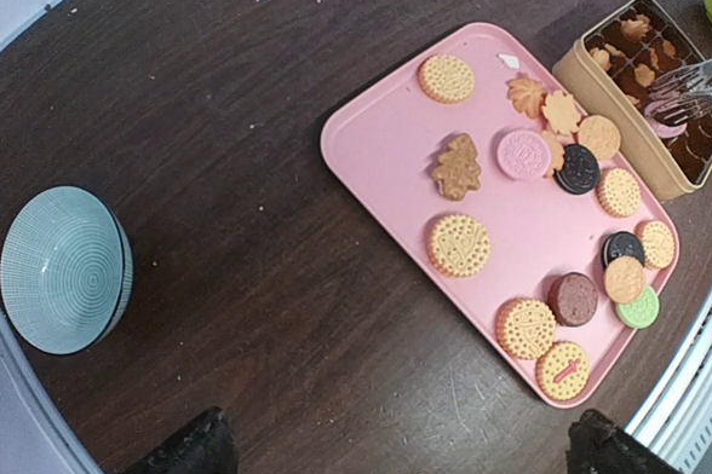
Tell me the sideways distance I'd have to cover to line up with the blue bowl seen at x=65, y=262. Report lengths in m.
0.242 metres left

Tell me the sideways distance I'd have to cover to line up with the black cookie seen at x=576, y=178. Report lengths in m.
0.152 metres right

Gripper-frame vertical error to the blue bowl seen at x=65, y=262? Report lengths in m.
0.030 metres down

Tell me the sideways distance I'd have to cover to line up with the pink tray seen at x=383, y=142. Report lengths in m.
0.015 metres left

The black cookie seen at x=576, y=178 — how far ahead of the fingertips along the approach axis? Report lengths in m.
Approx. 0.258 metres

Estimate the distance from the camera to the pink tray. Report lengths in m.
Approx. 0.315 metres

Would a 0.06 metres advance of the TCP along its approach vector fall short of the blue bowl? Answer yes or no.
Yes

